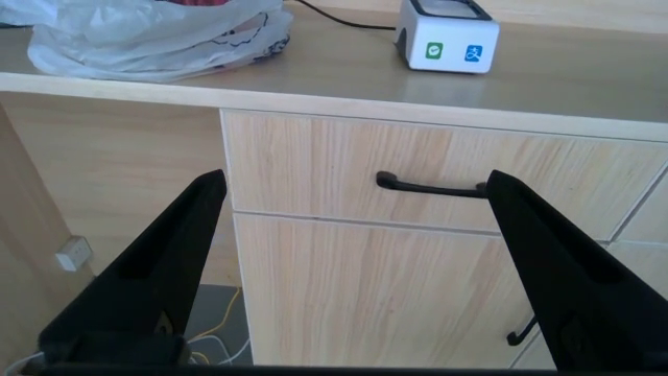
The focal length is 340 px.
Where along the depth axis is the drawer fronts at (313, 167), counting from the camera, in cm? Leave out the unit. 36.6
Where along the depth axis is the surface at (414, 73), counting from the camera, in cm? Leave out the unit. 37.8
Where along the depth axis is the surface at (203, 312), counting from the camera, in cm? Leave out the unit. 110.5
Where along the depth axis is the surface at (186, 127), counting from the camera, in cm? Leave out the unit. 82.4
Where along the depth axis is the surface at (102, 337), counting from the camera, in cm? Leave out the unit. 6.4
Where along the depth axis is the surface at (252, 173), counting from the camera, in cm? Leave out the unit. 37.6
